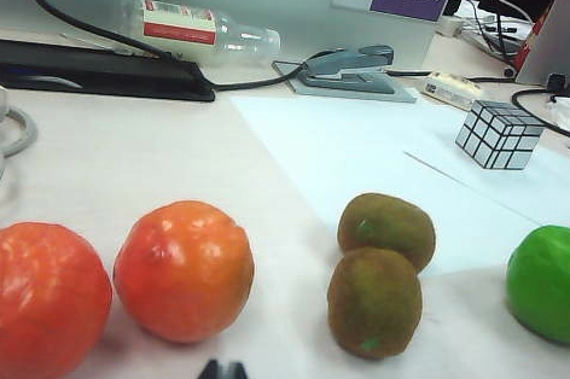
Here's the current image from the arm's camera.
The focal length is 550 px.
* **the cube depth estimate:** 59.8 cm
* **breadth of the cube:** 8.3 cm
